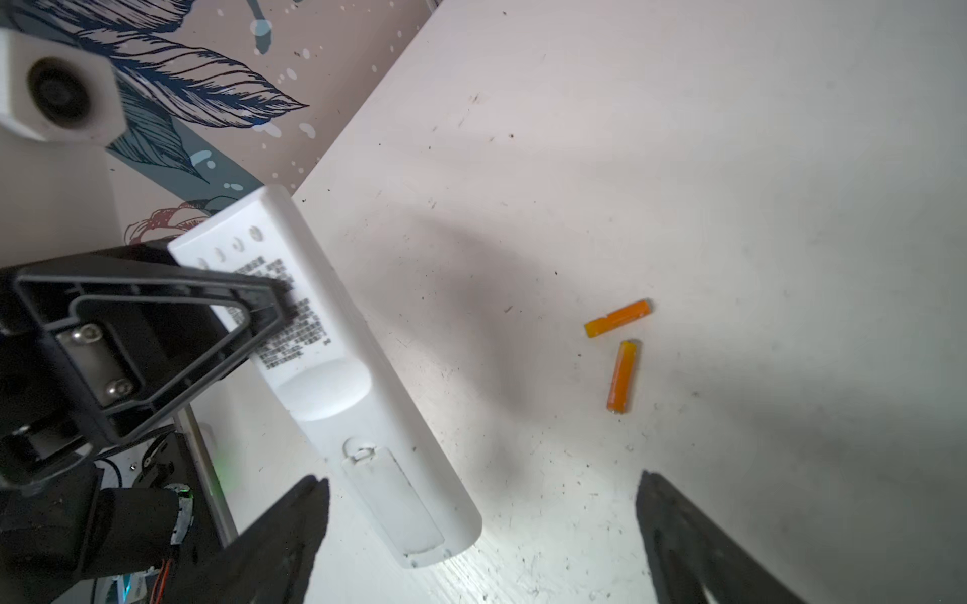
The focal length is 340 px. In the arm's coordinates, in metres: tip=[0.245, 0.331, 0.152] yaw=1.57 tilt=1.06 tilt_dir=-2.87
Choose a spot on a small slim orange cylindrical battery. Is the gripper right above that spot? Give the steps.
Small slim orange cylindrical battery: pixel (629, 349)
Going straight down, the gripper lands at: (580, 500)
Gap right in the picture ≈ 0.046 m
Gap up in the picture ≈ 0.078 m
Picture right, in the arm's axes = (cos(yaw), sin(yaw)) = (cos(1.57), sin(1.57)) = (0.001, 1.000)
Picture up, in the arm's axes = (-sin(yaw), cos(yaw)) = (-1.000, 0.001)
Move = gap right * picture right + gap up * picture up = 0.046 * (0.001, 1.000) + 0.078 * (-1.000, 0.001) = (-0.078, 0.046) m
New position = tip + move = (0.245, 0.331) + (-0.078, 0.046) = (0.167, 0.377) m
Distance to move = sqrt((-0.078)^2 + 0.046^2) = 0.091 m
Lined up (within 0.02 m)? 0.091 >= 0.02, so no
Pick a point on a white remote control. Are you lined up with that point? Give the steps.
White remote control: pixel (324, 366)
Going straight down, the gripper lands at: (580, 500)
Gap right in the picture ≈ -0.066 m
Gap up in the picture ≈ 0.042 m
Picture right, in the arm's axes = (cos(yaw), sin(yaw)) = (cos(1.57), sin(1.57)) = (0.001, 1.000)
Picture up, in the arm's axes = (-sin(yaw), cos(yaw)) = (-1.000, 0.001)
Move = gap right * picture right + gap up * picture up = -0.066 * (0.001, 1.000) + 0.042 * (-1.000, 0.001) = (-0.042, -0.066) m
New position = tip + move = (0.245, 0.331) + (-0.042, -0.066) = (0.203, 0.265) m
Distance to move = sqrt((-0.042)^2 + (-0.066)^2) = 0.078 m
Lined up (within 0.02 m)? 0.078 >= 0.02, so no
